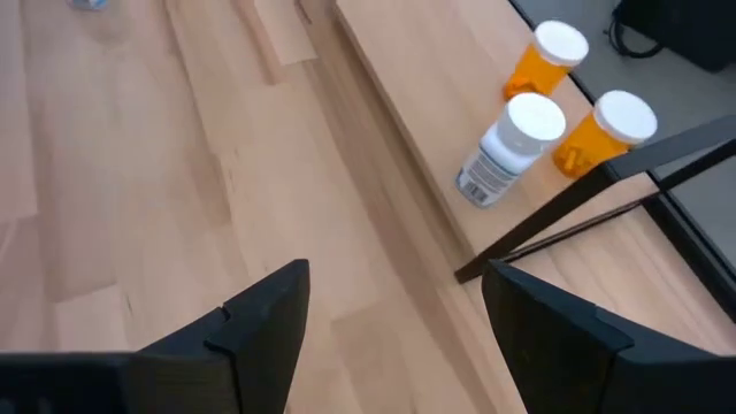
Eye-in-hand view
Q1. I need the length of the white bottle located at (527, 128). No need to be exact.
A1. 0.09 meters, roughly.

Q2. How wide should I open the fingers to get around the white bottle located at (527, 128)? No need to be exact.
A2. I'd say 0.04 meters.

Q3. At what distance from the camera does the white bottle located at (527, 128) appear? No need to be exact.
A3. Roughly 0.23 meters.

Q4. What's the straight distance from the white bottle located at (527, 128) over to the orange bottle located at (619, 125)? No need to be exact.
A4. It comes to 0.09 meters.

